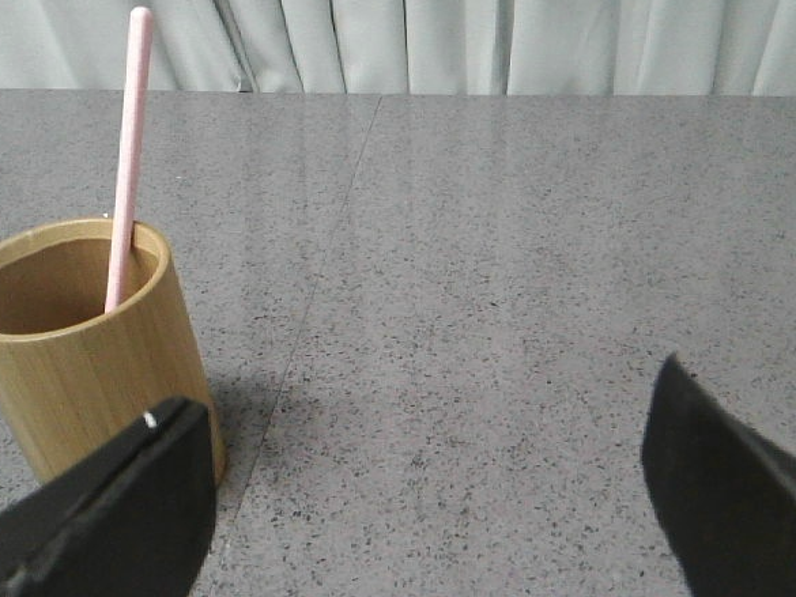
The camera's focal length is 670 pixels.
Aiming the tool tip at the pale pink chopstick near (140, 16) without moving forward requires 4 inches to the left and 3 inches up.
The distance from the fingertips to the bamboo cylinder near (71, 370) is 7 inches.
The camera sees the pale pink chopstick near (140, 16) at a depth of 10 inches.
